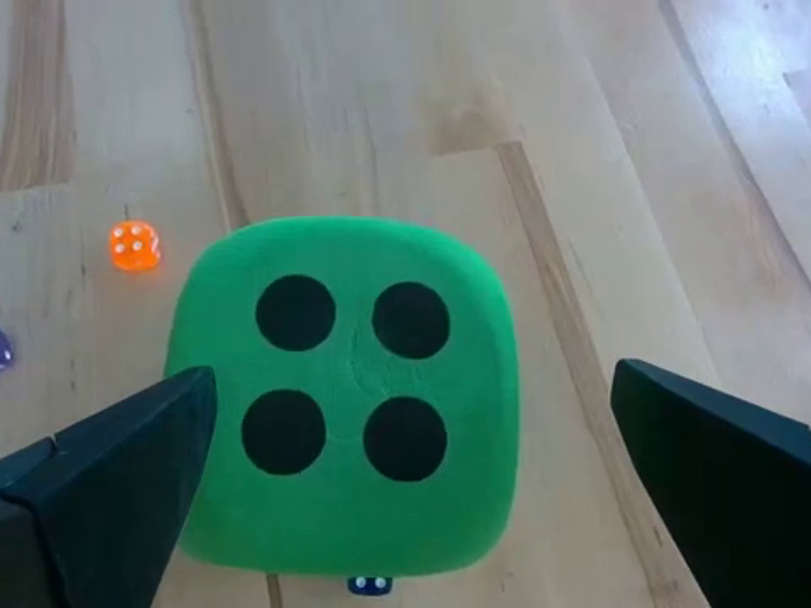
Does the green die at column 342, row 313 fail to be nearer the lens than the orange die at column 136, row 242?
no
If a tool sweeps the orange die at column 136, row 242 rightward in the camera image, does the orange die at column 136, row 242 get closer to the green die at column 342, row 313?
yes
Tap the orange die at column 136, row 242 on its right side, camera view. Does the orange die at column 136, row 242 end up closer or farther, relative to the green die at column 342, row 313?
farther
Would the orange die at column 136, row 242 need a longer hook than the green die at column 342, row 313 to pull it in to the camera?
yes
